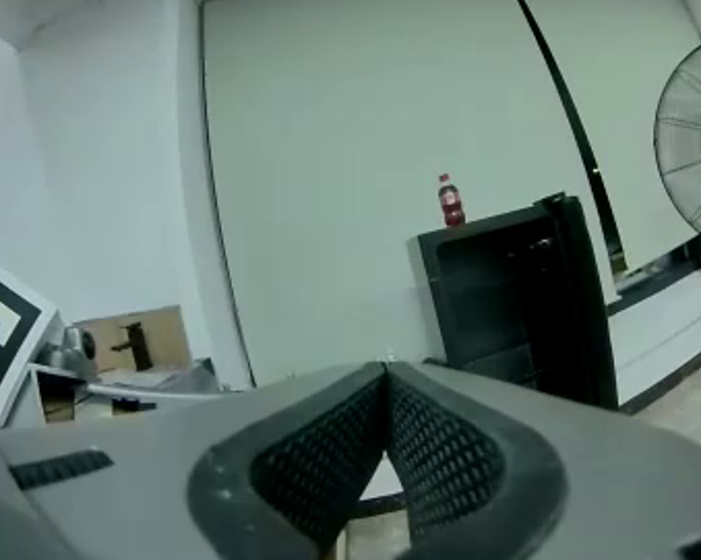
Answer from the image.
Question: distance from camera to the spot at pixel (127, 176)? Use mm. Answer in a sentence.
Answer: The camera is separated from the spot at pixel (127, 176) by 1126 mm.

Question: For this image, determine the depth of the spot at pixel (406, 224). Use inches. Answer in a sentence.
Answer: Along the camera's viewing axis, the spot at pixel (406, 224) is 49.9 in out.

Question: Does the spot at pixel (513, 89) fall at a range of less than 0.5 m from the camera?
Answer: No.

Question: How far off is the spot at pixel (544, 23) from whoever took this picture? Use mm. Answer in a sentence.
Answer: From the lens, the spot at pixel (544, 23) is about 1138 mm away.

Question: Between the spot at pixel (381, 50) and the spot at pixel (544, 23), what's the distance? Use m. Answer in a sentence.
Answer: The spot at pixel (381, 50) and the spot at pixel (544, 23) are 0.968 m apart.

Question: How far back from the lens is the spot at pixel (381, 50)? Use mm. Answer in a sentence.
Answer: From the viewpoint of this photo, the spot at pixel (381, 50) is 1221 mm away.

